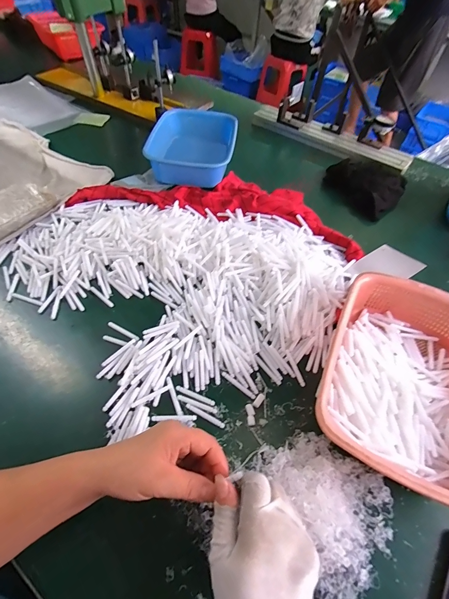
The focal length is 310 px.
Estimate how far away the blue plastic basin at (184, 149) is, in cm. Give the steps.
Edges: (142, 149), (234, 148)
Real size ≈ 24.4 cm
Size in pixels = √((234 − 142)² + (149 − 148)²) = 92 px
Distance = focal length × real size / size in pixels = 310 × 24.4 / 92 = 82.2 cm
